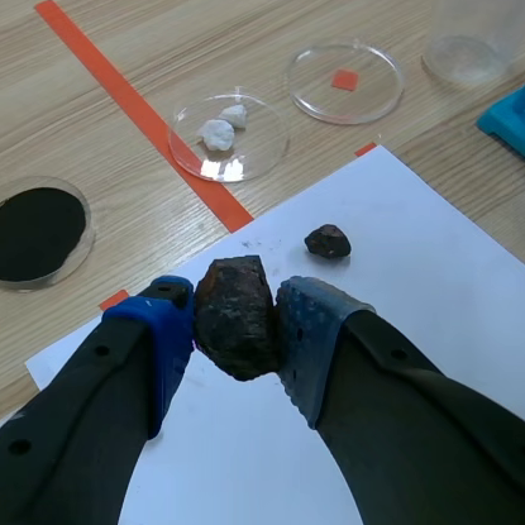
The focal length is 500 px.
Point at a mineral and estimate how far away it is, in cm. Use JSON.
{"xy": [237, 309], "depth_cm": 13.3}
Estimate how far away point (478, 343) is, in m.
0.299
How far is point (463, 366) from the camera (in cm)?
29.3
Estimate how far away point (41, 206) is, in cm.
36.1
